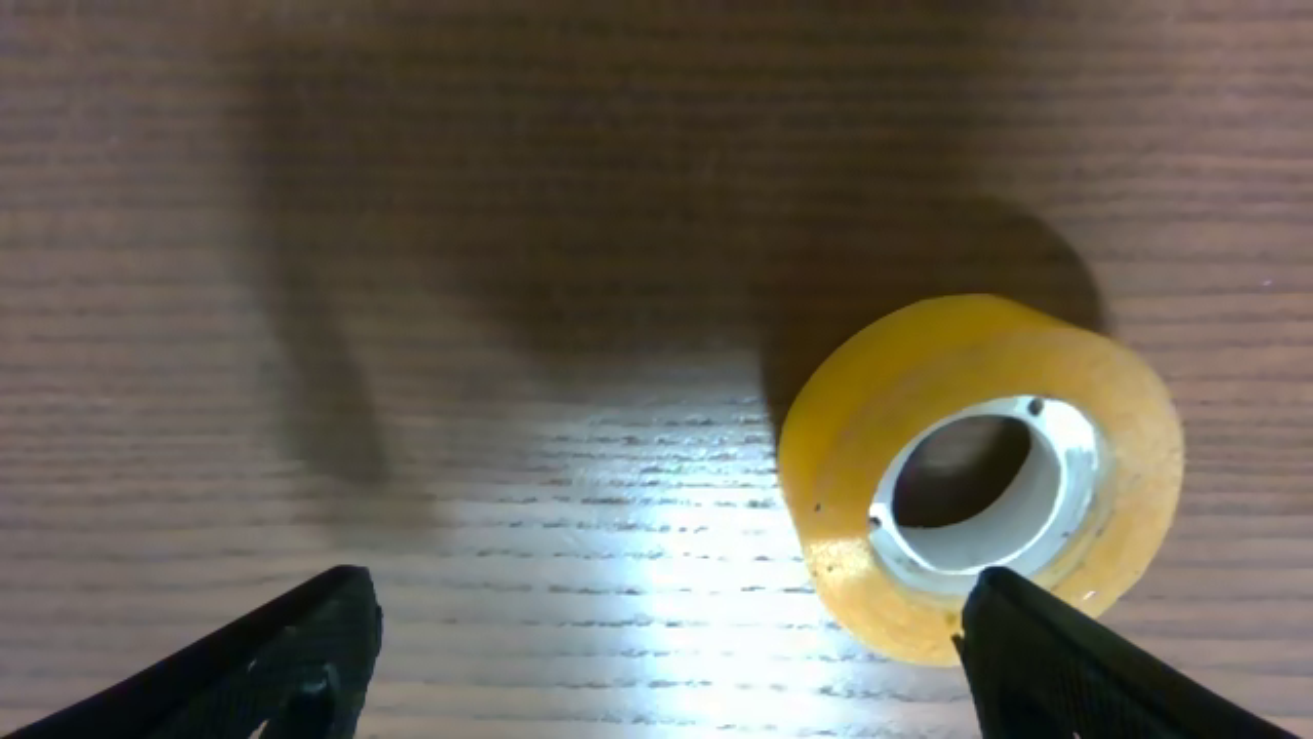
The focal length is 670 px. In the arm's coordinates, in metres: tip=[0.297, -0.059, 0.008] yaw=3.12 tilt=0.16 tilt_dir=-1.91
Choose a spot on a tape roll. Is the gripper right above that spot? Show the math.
Tape roll: at (852, 452)
Where the gripper would land: (649, 527)
Gap right in the picture ≈ 0.028 m
Gap up in the picture ≈ 0.023 m
Picture right, in the arm's axes = (cos(yaw), sin(yaw)) = (cos(3.12), sin(3.12)) = (-1.000, 0.022)
Picture up, in the arm's axes = (-sin(yaw), cos(yaw)) = (-0.022, -1.000)
Move = gap right × picture right + gap up × picture up = 0.028 × (-1.000, 0.022) + 0.023 × (-0.022, -1.000) = (-0.029, -0.022) m
Goal = tip + move = (0.297, -0.059) + (-0.029, -0.022) = (0.268, -0.081) m
Distance to move = √((-0.029)² + (-0.022)²) = 0.036 m
Lined up (within 0.02 m)? 0.036 ≥ 0.02, so no
